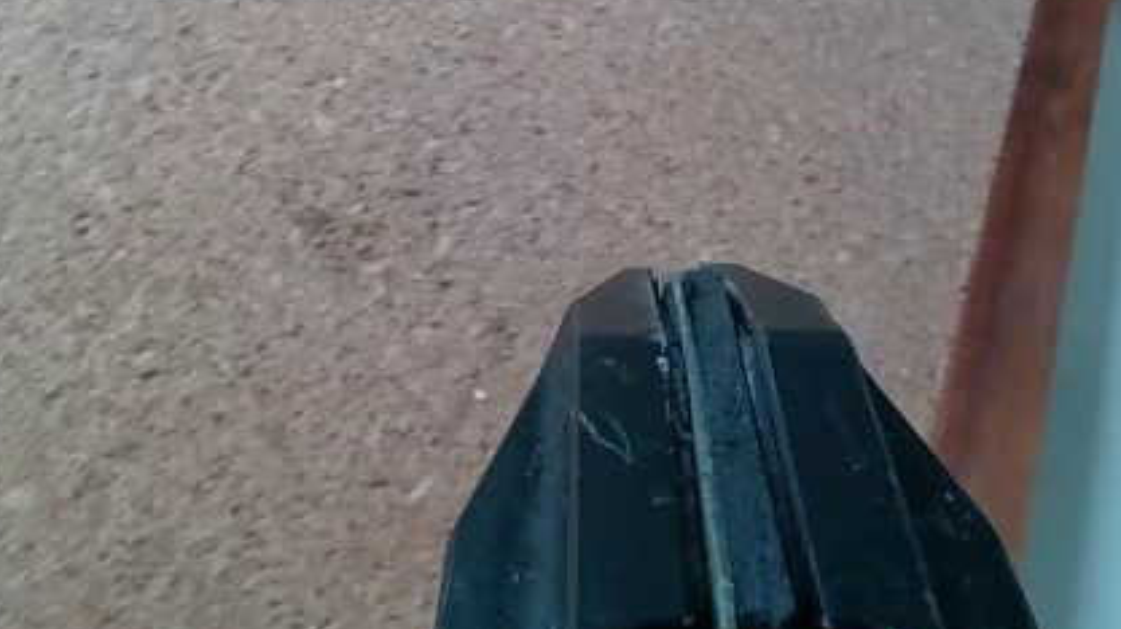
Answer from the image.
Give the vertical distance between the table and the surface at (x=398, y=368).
~0.0 inches.
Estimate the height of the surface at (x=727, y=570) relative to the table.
~3.4 inches.
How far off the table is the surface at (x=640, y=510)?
~3.3 inches.
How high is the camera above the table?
~5.7 inches.
